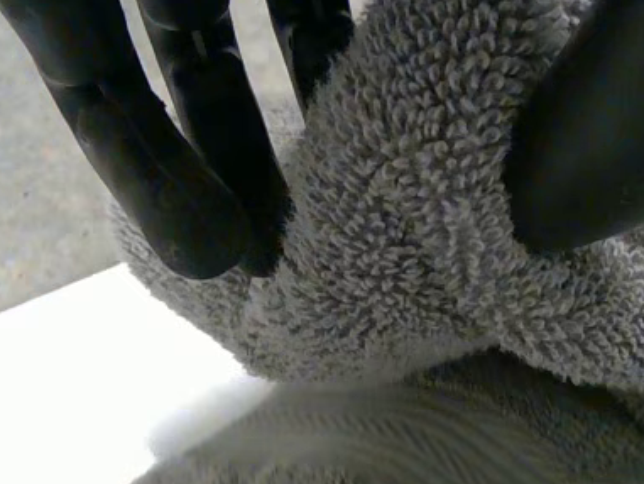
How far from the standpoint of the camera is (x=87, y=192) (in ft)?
2.07

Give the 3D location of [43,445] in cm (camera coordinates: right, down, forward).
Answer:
(-14.1, 10.4, 34.7)

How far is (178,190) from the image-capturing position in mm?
112

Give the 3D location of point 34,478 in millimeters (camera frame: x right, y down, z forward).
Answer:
(-134, 111, 319)

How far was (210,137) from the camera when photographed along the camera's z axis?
0.14 m

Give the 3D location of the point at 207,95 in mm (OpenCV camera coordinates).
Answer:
(-22, -29, 137)

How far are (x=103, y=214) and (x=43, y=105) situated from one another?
0.10m

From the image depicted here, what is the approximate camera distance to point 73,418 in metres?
0.36

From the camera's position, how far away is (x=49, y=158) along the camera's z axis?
0.61 m

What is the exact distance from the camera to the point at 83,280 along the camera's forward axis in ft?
2.06

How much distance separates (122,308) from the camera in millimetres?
518

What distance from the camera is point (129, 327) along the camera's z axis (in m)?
0.47

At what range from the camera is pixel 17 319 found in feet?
1.87
